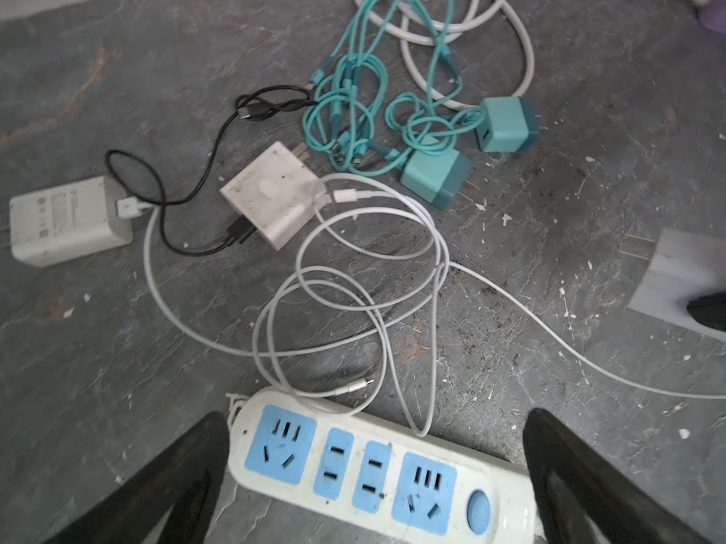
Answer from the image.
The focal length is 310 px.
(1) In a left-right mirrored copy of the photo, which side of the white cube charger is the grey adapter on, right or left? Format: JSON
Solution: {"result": "right"}
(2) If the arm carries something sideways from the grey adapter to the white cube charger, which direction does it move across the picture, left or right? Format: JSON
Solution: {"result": "right"}
